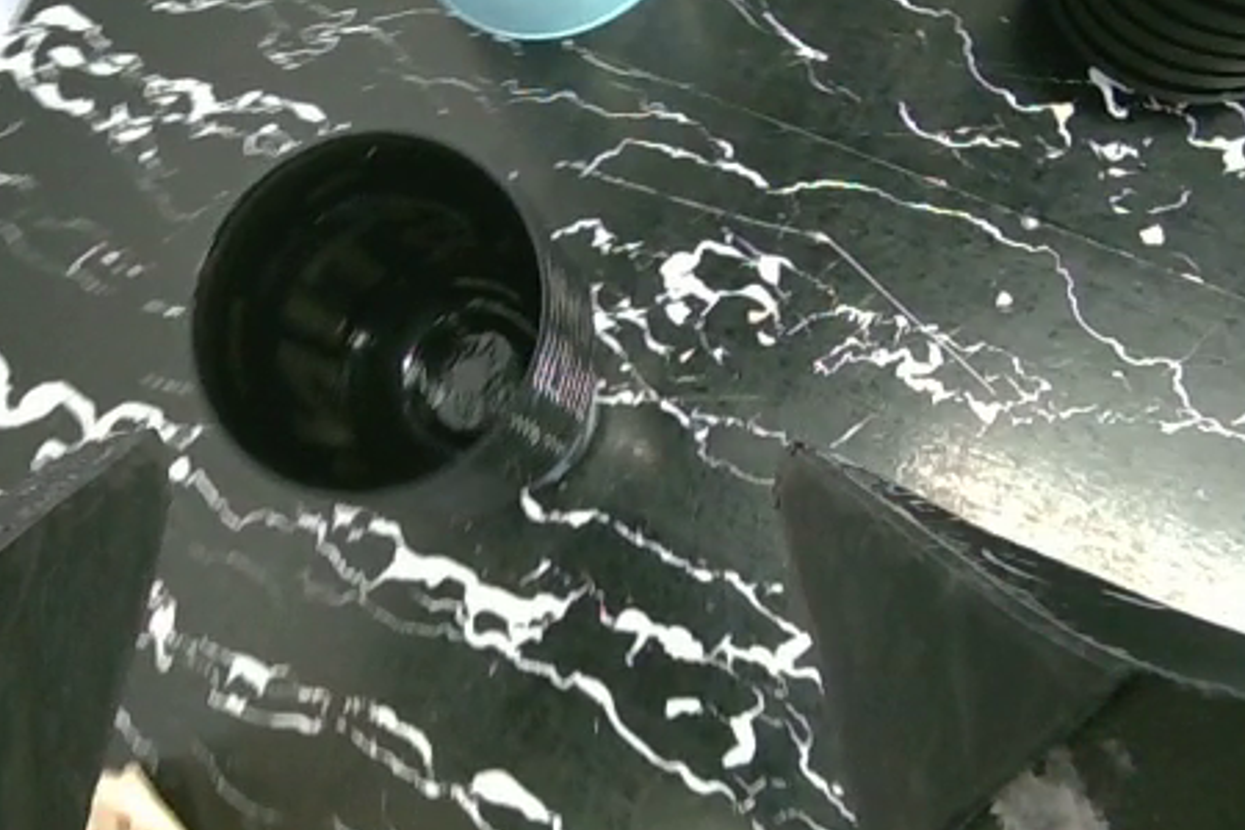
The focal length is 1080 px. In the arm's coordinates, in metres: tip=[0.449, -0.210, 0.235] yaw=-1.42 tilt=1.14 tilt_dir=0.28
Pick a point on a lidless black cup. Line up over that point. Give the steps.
Lidless black cup: at (394, 330)
Spot straight below the gripper: (653, 560)
Gap right in the image: about -0.070 m
Gap up in the image: about 0.065 m
Image right, in the arm's axes = (cos(yaw), sin(yaw)) = (cos(-1.42), sin(-1.42)) = (0.150, -0.989)
Image up, in the arm's axes = (-sin(yaw), cos(yaw)) = (0.989, 0.150)
Move = gap right * image right + gap up * image up = -0.070 * (0.150, -0.989) + 0.065 * (0.989, 0.150) = (0.054, 0.079) m
New position = tip + move = (0.449, -0.210) + (0.054, 0.079) = (0.503, -0.131) m
Distance to move = sqrt(0.054^2 + 0.079^2) = 0.096 m
Already lined up (within 0.02 m)? 0.096 >= 0.02, so no
